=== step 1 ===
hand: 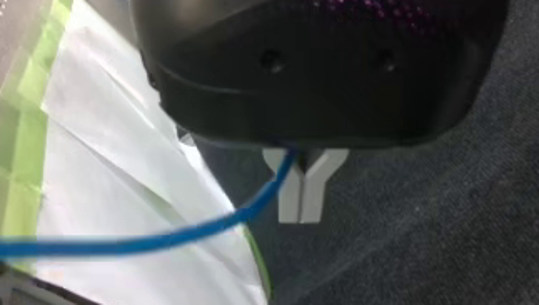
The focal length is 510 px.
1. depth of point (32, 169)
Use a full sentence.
The scene depth at point (32, 169) is 42.7 cm.
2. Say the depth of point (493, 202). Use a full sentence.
Measured from the camera, point (493, 202) is 50.9 cm away.
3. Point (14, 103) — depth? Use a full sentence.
Point (14, 103) appears at a camera distance of 46.8 cm.
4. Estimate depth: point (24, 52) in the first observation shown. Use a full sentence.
Point (24, 52) in the first observation shown sits 54.9 cm from the camera.
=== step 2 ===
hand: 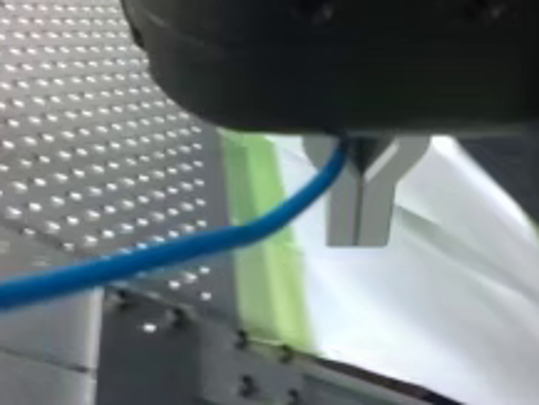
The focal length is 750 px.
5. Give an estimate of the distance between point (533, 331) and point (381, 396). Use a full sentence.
The straight-line distance between point (533, 331) and point (381, 396) is 25.8 cm.
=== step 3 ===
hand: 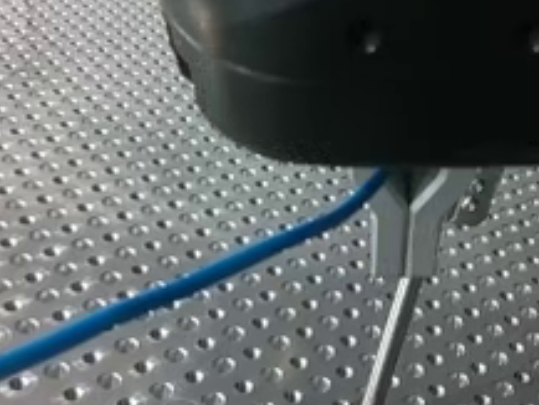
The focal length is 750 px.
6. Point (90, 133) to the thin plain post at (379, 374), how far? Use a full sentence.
Measured point to point, point (90, 133) and the thin plain post at (379, 374) are 25.9 cm apart.
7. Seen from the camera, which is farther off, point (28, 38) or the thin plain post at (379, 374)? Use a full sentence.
Comparing how far point (28, 38) and the thin plain post at (379, 374) are from the camera, the farther is point (28, 38).
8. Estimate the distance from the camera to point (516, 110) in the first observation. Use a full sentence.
Relative to the camera, point (516, 110) in the first observation sits at a depth of 57.9 cm.
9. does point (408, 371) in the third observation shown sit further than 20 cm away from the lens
yes
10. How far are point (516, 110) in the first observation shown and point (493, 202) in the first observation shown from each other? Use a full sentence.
The Euclidean distance from point (516, 110) in the first observation shown to point (493, 202) in the first observation shown measures 13.1 cm.
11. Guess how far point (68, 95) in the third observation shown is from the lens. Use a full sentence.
Point (68, 95) in the third observation shown sits 49.7 cm from the camera.
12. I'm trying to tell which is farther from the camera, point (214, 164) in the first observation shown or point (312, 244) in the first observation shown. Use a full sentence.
For point (214, 164) in the first observation shown versus point (312, 244) in the first observation shown, the deeper object is point (214, 164) in the first observation shown.
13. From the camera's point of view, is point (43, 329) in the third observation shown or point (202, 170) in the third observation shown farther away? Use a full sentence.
Depth comparison of point (202, 170) in the third observation shown and point (43, 329) in the third observation shown: the farther is point (202, 170) in the third observation shown.
